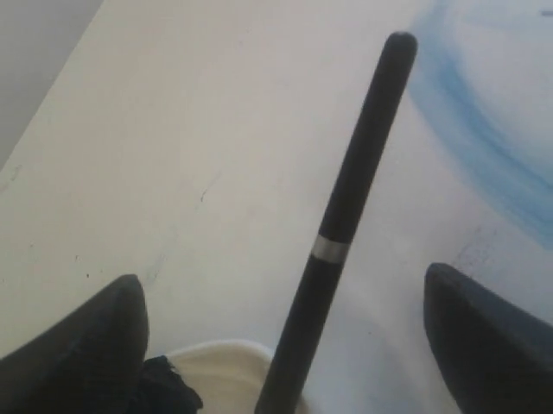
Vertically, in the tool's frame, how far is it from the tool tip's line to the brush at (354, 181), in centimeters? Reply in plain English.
3.7 centimetres up relative to the gripper axis.
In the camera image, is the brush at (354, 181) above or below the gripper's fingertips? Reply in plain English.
The brush at (354, 181) appears above the gripper's fingertips in the camera image.
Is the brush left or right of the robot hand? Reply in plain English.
Easy: right.
